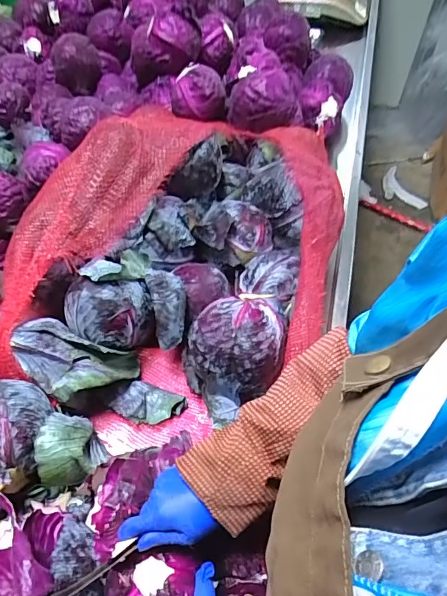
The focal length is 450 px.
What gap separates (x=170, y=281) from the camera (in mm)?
680

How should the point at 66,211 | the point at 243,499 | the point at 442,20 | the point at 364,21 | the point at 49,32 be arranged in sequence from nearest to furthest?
1. the point at 243,499
2. the point at 66,211
3. the point at 49,32
4. the point at 364,21
5. the point at 442,20

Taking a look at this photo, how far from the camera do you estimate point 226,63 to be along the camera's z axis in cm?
105.8

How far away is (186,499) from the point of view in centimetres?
41.3

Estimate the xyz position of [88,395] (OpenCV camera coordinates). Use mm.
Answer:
(-199, 145, 627)

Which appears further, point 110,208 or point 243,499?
point 110,208

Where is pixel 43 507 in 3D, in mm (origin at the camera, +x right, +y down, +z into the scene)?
(-221, 256, 491)

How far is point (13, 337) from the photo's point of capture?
0.59 m

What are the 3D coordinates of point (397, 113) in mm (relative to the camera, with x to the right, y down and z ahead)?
(755, -785, 2307)

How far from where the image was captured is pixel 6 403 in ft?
1.64

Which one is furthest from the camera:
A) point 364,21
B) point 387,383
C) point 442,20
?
point 442,20

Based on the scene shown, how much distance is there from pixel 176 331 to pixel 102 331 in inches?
4.32

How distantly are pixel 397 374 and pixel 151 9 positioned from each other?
1159mm

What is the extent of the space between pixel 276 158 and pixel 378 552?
736 millimetres

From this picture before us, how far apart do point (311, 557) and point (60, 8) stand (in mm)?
1396

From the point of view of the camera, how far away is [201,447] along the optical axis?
423 millimetres

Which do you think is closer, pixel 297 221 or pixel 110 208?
pixel 110 208

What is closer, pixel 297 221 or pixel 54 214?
pixel 54 214

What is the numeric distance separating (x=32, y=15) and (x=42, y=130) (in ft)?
1.64

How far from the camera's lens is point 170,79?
1.01 meters

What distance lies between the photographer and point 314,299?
2.094 ft

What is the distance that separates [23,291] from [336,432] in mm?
521

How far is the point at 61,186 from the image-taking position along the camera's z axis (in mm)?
715
